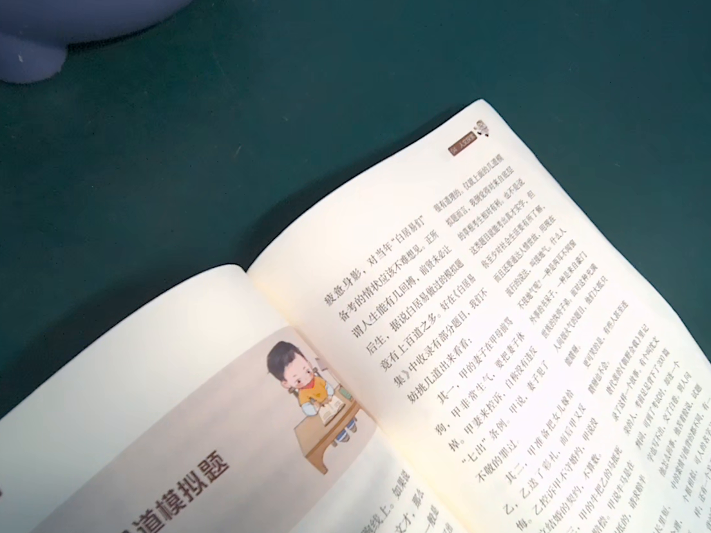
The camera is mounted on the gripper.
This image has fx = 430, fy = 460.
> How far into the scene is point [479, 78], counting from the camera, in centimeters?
25.1 centimeters
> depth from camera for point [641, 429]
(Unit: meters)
0.193 meters
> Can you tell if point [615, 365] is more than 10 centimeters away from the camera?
yep
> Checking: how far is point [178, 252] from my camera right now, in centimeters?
18.7 centimeters
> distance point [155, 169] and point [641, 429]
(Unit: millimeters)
249 millimeters
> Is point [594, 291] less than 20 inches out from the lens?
yep
